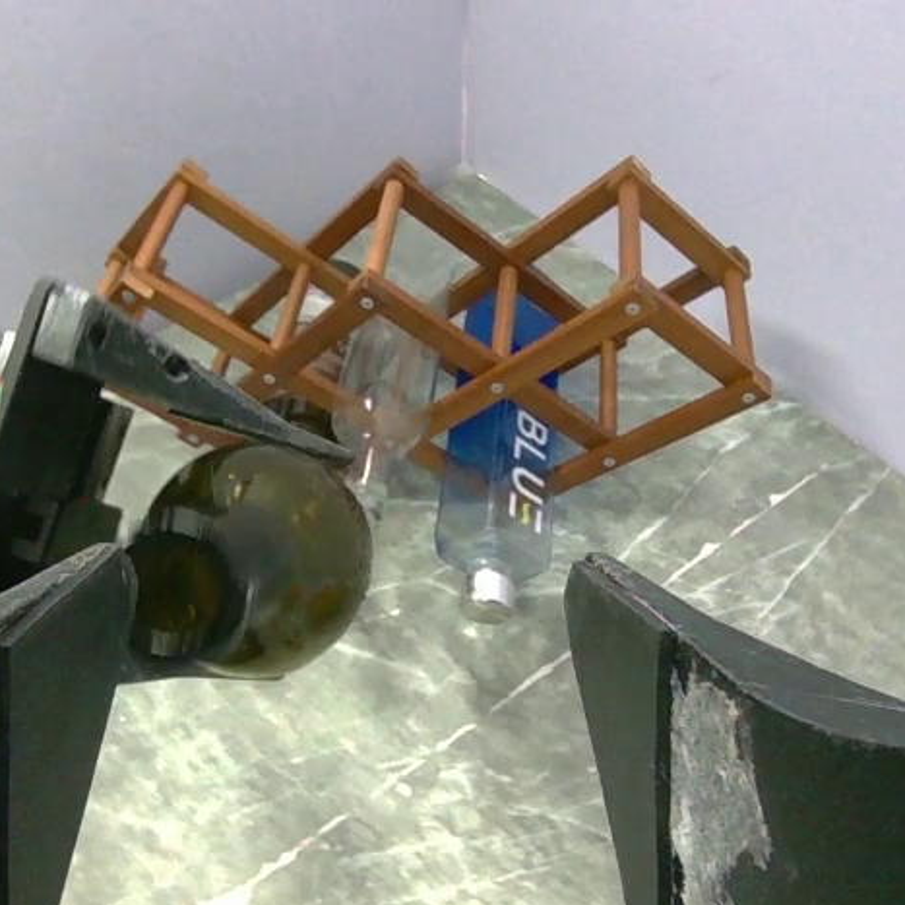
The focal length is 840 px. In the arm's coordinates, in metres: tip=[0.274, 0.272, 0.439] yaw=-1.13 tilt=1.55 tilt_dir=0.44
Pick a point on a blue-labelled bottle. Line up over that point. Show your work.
Blue-labelled bottle: at (502, 444)
Spot straight below the gripper: below the image
Error right in the image ≈ 0.053 m
Error up in the image ≈ 0.290 m
Image right, in the arm's axes = (cos(yaw), sin(yaw)) = (cos(-1.13), sin(-1.13)) = (0.427, -0.904)
Image up, in the arm's axes = (-sin(yaw), cos(yaw)) = (0.904, 0.427)
Move = error right × image right + error up × image up = 0.053 × (0.427, -0.904) + 0.290 × (0.904, 0.427) = (0.285, 0.076) m
Target = tip + move = (0.274, 0.272) + (0.285, 0.076) = (0.559, 0.348) m
Length of the move = √(0.285² + 0.076²) = 0.295 m
Lined up to begin with (within 0.02 m)? 0.295 ≥ 0.02, so no
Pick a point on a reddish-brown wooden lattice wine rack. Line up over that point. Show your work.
Reddish-brown wooden lattice wine rack: at (644, 305)
Spot straight below the gripper: below the image
Error right in the image ≈ 0.130 m
Error up in the image ≈ 0.283 m
Image right, in the arm's axes = (cos(yaw), sin(yaw)) = (cos(-1.13), sin(-1.13)) = (0.427, -0.904)
Image up, in the arm's axes = (-sin(yaw), cos(yaw)) = (0.904, 0.427)
Move = error right × image right + error up × image up = 0.130 × (0.427, -0.904) + 0.283 × (0.904, 0.427) = (0.311, 0.003) m
Target = tip + move = (0.274, 0.272) + (0.311, 0.003) = (0.585, 0.275) m
Length of the move = √(0.311² + 0.003²) = 0.311 m
Lined up to begin with (within 0.02 m)? 0.311 ≥ 0.02, so no
